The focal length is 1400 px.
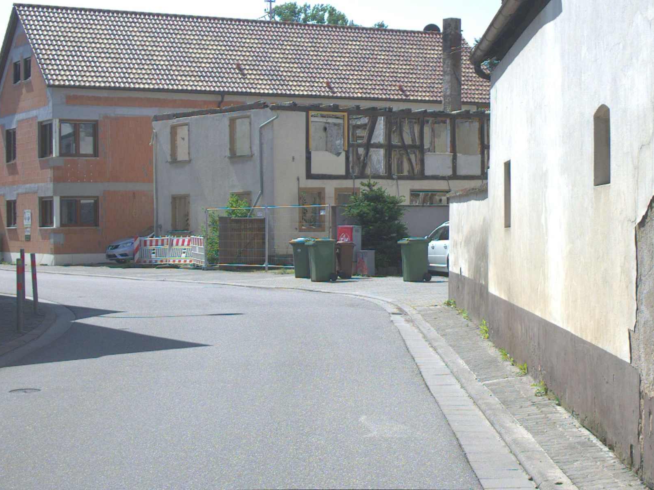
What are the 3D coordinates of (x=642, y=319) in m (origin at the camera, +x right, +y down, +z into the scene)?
(1.76, 0.41, 7.80)

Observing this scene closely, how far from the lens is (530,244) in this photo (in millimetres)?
13345

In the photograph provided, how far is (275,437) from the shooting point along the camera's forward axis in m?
9.80

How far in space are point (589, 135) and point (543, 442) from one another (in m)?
2.12

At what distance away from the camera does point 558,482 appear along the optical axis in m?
7.91

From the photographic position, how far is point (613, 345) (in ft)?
28.8

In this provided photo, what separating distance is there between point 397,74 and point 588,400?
53309 mm

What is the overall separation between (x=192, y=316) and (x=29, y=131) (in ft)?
131

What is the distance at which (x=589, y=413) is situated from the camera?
985cm

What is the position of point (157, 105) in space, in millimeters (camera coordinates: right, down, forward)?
(-6816, -5570, 56327)

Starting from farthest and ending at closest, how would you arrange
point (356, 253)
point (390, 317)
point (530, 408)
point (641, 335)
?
1. point (356, 253)
2. point (390, 317)
3. point (530, 408)
4. point (641, 335)

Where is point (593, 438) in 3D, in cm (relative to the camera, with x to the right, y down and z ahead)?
(177, 128, 928)

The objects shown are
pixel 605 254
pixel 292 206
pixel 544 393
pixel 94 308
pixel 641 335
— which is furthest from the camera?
pixel 292 206

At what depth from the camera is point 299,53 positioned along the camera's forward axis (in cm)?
6117

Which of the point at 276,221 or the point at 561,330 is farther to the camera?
the point at 276,221

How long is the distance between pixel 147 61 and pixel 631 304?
50.4m

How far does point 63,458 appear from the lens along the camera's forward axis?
9.08 meters

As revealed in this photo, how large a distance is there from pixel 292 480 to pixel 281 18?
56178 millimetres

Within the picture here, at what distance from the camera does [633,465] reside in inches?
319

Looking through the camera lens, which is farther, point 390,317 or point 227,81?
point 227,81

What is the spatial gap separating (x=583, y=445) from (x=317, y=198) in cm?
4187

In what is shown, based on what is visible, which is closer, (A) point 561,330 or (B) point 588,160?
(B) point 588,160

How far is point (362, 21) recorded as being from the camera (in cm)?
6523
